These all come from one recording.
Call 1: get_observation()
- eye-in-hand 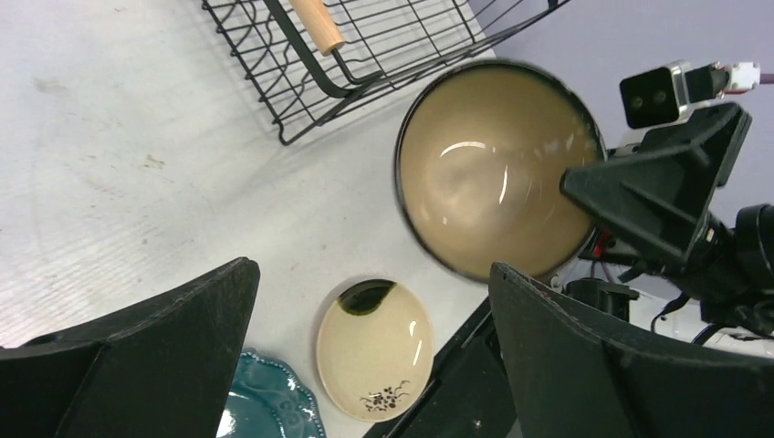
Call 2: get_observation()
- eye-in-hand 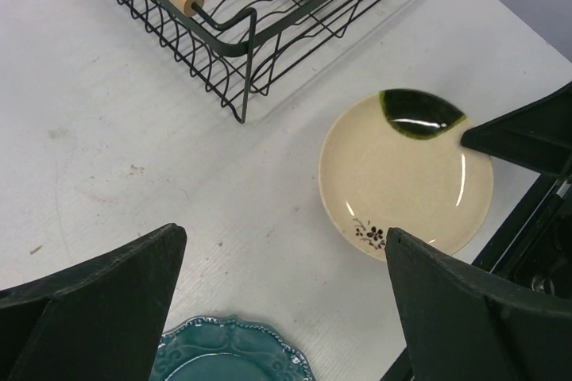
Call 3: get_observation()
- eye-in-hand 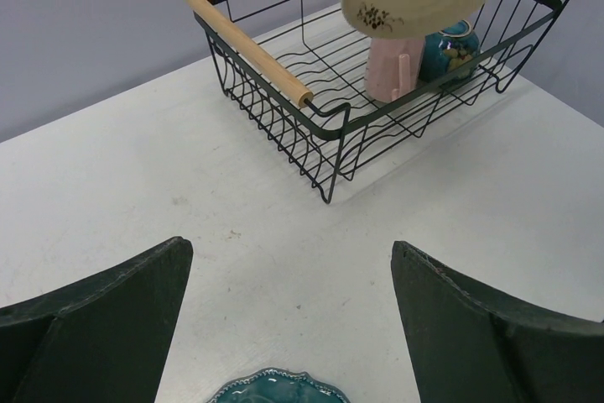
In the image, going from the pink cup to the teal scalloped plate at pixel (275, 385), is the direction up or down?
down
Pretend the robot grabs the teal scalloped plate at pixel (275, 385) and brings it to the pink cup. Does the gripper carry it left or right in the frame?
right
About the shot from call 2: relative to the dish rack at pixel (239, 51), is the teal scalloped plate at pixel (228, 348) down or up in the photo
down
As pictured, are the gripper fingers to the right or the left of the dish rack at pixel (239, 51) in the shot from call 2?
right
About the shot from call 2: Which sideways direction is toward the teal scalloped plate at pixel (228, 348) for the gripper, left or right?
left
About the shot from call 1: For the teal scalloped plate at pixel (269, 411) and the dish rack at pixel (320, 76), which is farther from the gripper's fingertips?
the teal scalloped plate
